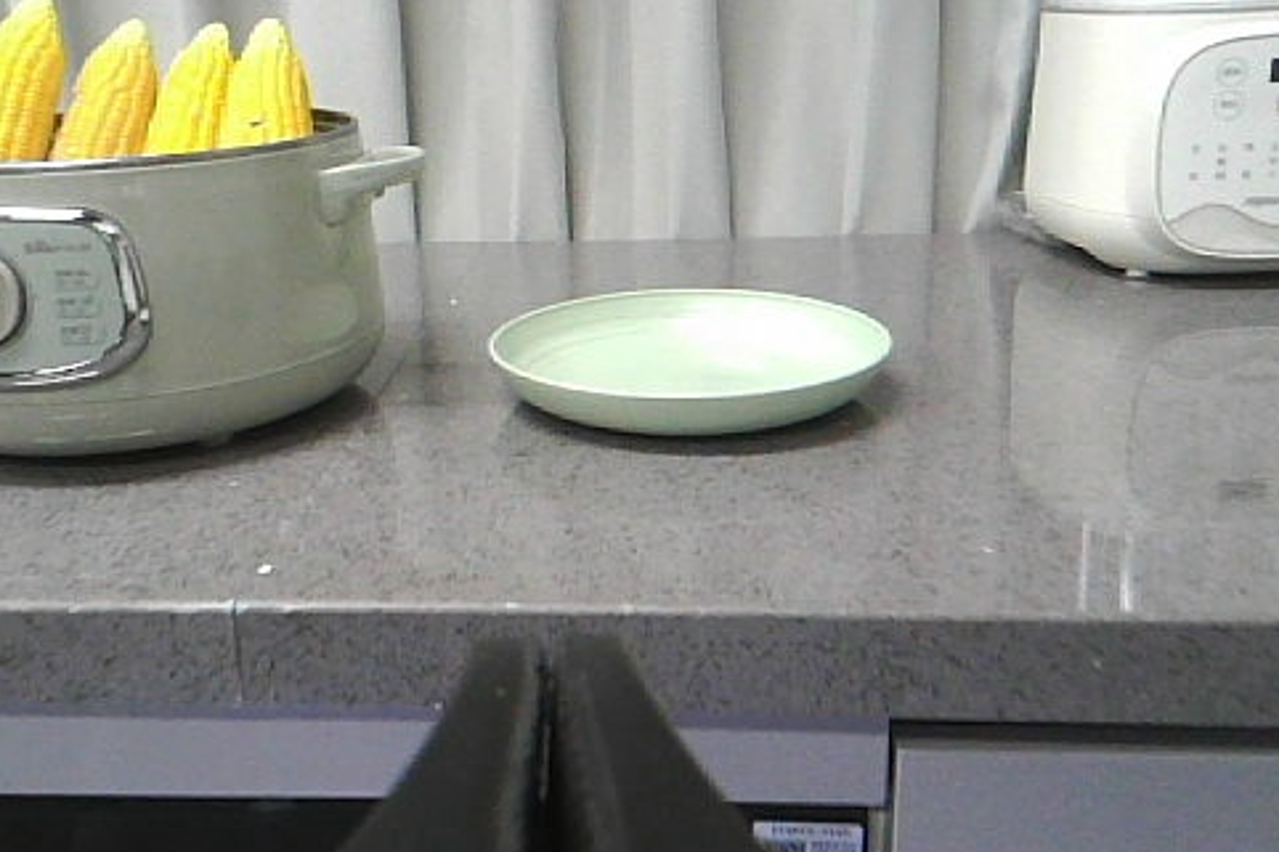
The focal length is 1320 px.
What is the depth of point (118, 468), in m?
0.574
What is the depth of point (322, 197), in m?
0.581
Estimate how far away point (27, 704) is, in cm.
47.4
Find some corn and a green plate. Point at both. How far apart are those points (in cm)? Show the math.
Corn: at (131, 88), depth: about 68.6 cm
Green plate: at (691, 359), depth: about 69.3 cm
Offset across the image: about 32.3 cm
Depth offset = 69.3 - 68.6 = 0.7 cm
Total distance = sqrt(offset across the image^2 + depth offset^2) = sqrt(32.3^2 + 0.7^2) = 32.3 cm
